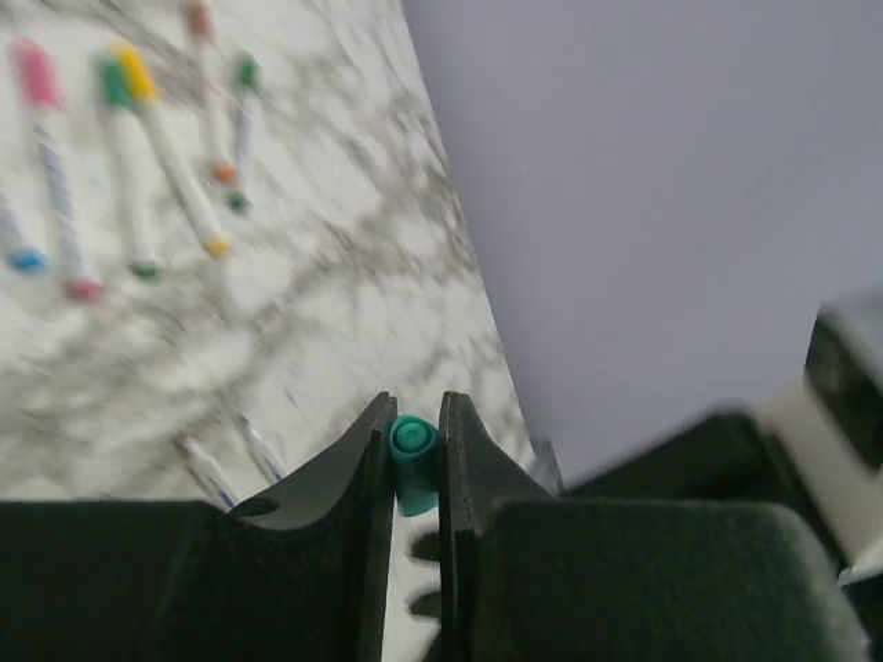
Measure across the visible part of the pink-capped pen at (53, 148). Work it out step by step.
Physical size: about 13.0 cm
Edges: (29, 40), (87, 299)
Apparent size = sqrt((87 - 29)^2 + (299 - 40)^2) = 265 px
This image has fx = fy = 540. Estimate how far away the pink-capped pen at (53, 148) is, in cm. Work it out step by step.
Depth = focal length * physical size / apparent size = 540 * 13.0 / 265 = 26.5 cm
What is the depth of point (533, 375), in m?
0.765
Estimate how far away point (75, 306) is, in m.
0.258
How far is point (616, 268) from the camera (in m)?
0.684
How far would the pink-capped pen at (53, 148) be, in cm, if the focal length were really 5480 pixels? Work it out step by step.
Depth = focal length * physical size / apparent size = 5480 * 13.0 / 265 = 268.8 cm
